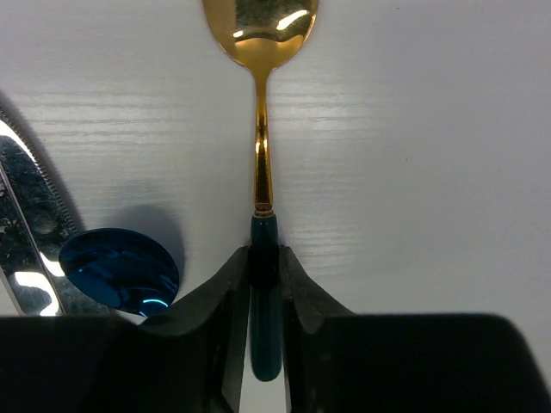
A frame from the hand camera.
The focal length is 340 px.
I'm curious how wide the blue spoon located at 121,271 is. 3.2cm
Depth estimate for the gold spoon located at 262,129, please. 13.2cm
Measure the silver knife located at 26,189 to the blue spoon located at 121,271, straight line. 4.7cm
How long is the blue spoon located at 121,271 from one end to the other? 4.6cm
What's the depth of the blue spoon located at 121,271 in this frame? 12.9cm
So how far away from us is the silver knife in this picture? 12.7cm
